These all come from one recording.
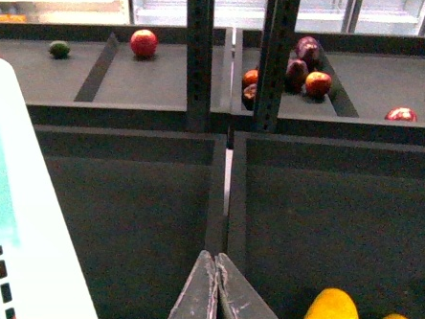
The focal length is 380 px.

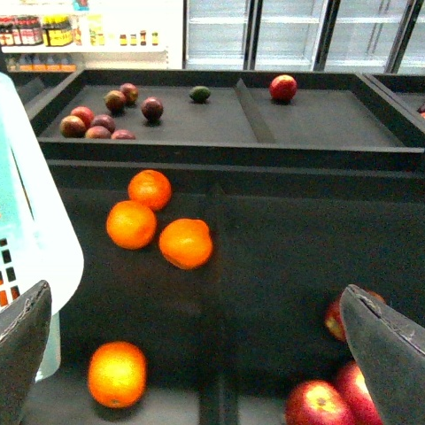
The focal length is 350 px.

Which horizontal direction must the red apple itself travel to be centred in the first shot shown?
Right
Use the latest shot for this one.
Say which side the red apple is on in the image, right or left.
Right
